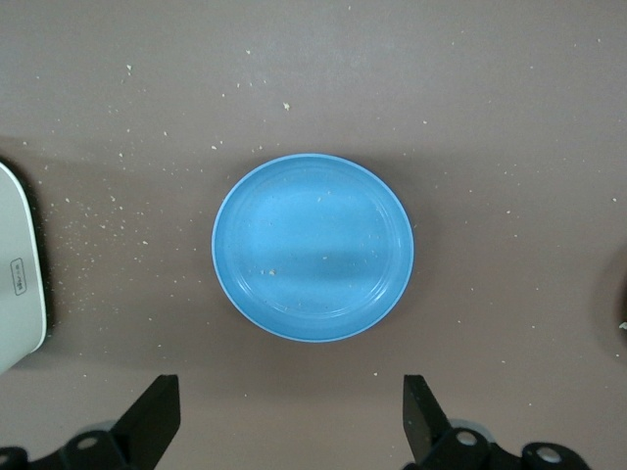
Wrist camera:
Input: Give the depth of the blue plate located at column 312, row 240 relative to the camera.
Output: 38.9 cm.
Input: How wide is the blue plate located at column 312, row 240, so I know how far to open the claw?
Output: 19.8 cm.
